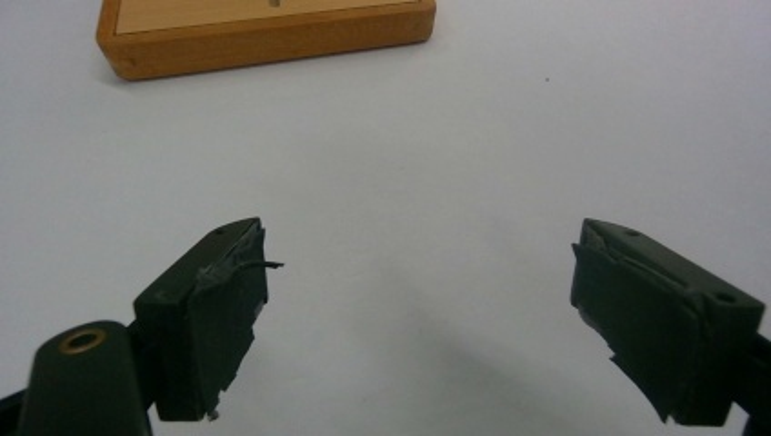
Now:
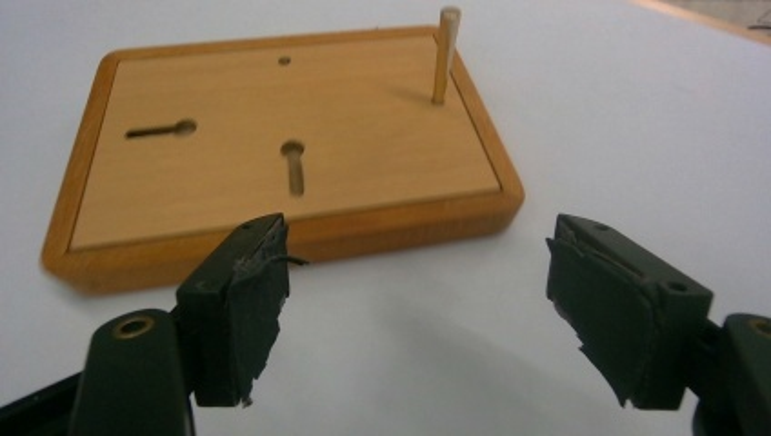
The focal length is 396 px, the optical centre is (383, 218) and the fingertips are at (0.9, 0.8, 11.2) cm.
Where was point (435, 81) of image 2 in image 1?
out of view
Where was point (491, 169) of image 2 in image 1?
out of view
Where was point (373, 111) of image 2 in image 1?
out of view
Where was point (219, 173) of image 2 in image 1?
out of view
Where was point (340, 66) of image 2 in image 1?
out of view
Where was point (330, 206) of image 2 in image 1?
[298, 11]
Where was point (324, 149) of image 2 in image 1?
out of view
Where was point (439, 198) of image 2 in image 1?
[374, 6]
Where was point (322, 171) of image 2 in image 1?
out of view
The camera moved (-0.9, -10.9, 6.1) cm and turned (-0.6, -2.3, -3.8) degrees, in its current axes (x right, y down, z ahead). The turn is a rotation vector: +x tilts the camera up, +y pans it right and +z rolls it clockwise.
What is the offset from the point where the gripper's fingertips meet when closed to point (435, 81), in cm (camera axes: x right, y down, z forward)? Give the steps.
In image 1: out of view, so can't triangulate
Depth ≈ 17.3 cm
Right of the camera = (x - centre x) × depth / focal length = (435 - 383) × 17.3 / 396 = 2.3 cm
Down from the camera = (y - centre y) × depth / focal length = (81 - 218) × 17.3 / 396 = -6.0 cm
From the fingertips = (right, down, depth) - fingertips = (2.3, -6.0, 17.3) - (0.9, 0.8, 11.2) = (1.4, -6.8, 6.1) cm
Would closing now pinch that exact spot? no
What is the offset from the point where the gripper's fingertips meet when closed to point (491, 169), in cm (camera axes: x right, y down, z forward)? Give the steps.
In image 1: out of view, so can't triangulate
Depth ≈ 15.6 cm
Right of the camera = (x - centre x) × depth / focal length = (491 - 383) × 15.6 / 396 = 4.3 cm
Down from the camera = (y - centre y) × depth / focal length = (169 - 218) × 15.6 / 396 = -1.9 cm
From the fingertips = (right, down, depth) - fingertips = (4.3, -1.9, 15.6) - (0.9, 0.8, 11.2) = (3.4, -2.7, 4.4) cm
Would closing now pinch that exact spot? no
